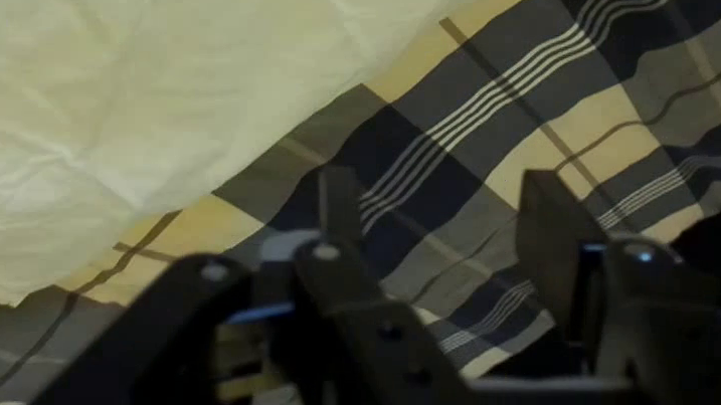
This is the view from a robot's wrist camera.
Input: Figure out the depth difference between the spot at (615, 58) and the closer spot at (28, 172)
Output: 276 mm
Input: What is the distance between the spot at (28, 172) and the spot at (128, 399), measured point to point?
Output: 356 mm
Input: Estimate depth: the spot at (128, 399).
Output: 91 mm
